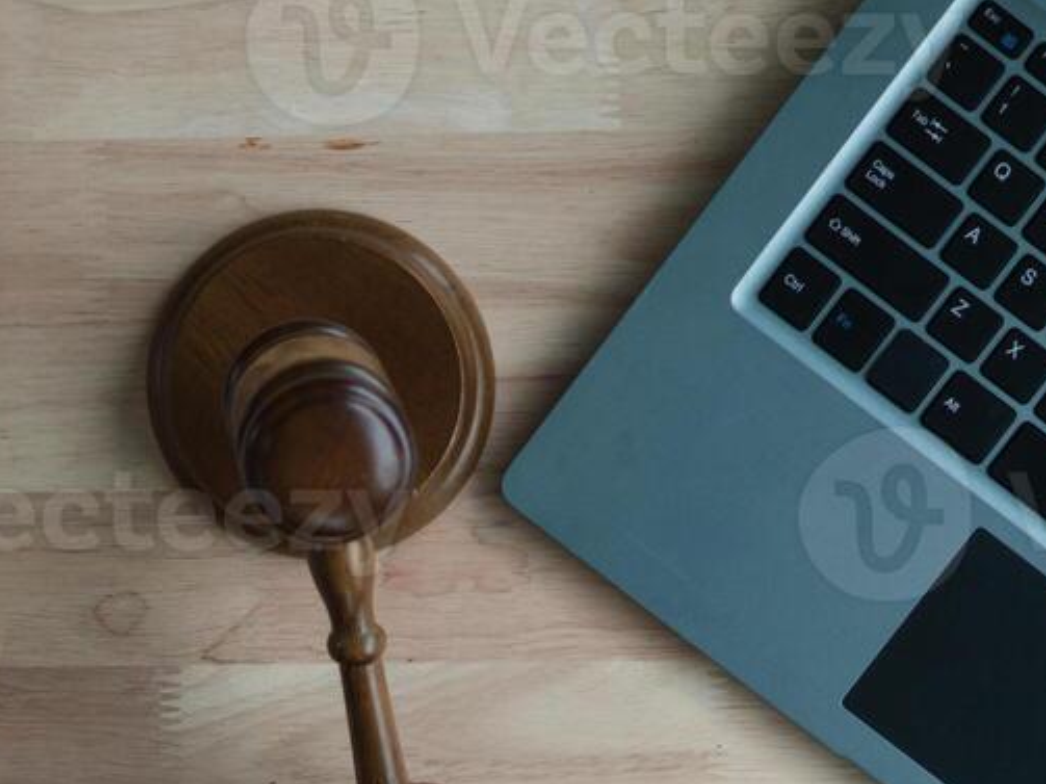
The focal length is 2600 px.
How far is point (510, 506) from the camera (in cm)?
74.9
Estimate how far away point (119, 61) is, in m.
0.757
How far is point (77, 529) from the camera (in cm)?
75.5
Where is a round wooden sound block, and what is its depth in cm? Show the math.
Pixel: (331, 296)
Endpoints: (150, 337), (495, 360)
Span in pixels = √((495 − 150)² + (360 − 337)²) = 346 px
Real span ≈ 9.9 cm
Depth = focal length × real span / span in pixels = 2600 × 9.9 / 346 = 74.4 cm
